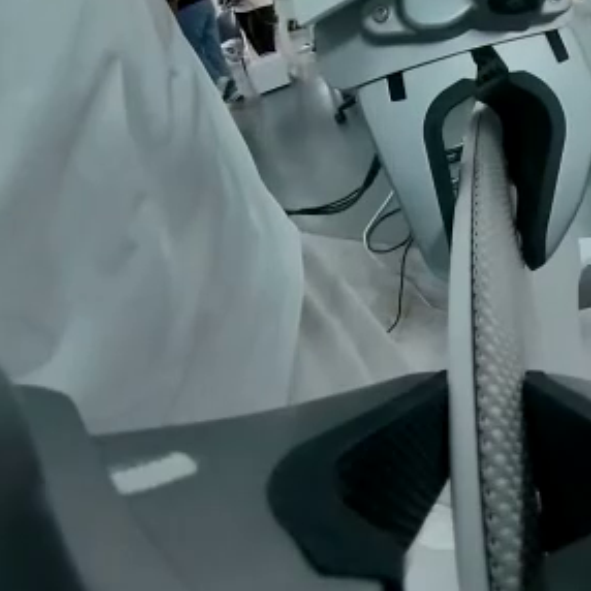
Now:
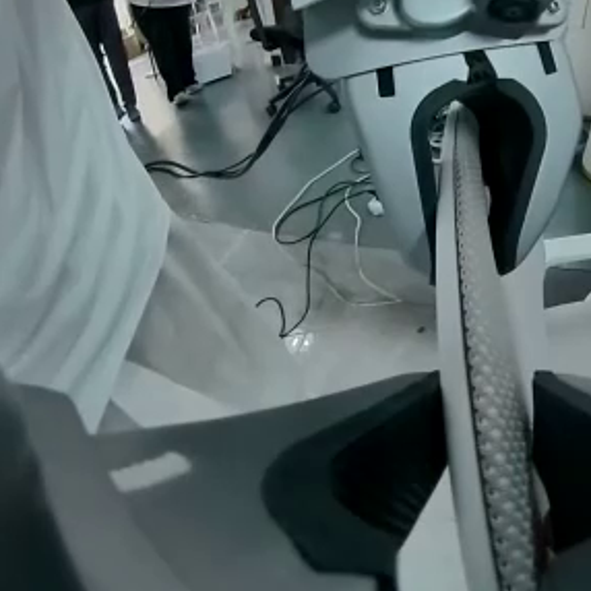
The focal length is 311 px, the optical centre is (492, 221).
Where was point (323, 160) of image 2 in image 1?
hidden
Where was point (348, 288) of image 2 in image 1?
[436, 295]
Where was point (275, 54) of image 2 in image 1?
hidden
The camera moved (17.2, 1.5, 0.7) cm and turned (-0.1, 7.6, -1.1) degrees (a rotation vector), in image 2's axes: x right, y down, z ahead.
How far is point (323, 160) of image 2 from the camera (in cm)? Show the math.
Match in image 1: hidden, so can't triangulate
Depth by eye ~ 119.0 cm
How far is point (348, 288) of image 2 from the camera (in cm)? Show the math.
Match in image 1: (436, 295)
Lens distortion: too large to triangulate
Depth by eye ~ 102.6 cm
